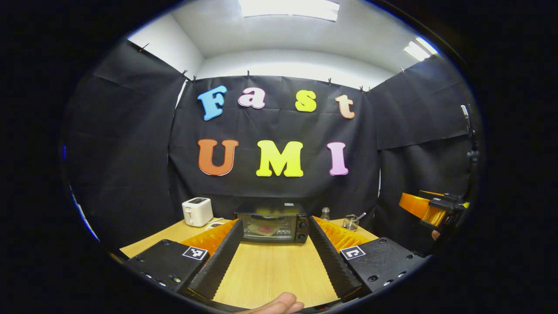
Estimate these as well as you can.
The image puts point (247, 236) at a depth of five hundred sixty-seven millimetres.
The camera sees point (189, 203) at a depth of six hundred sixty-two millimetres.
Point (265, 88) lies at roughly one thousand one hundred three millimetres from the camera.
The distance separating point (341, 162) and point (307, 180) is roughly three hundred forty-eight millimetres.
The distance between the lens and point (255, 216) is five hundred forty-nine millimetres.
The camera's distance to point (341, 162) comes out to one thousand seventy-two millimetres.
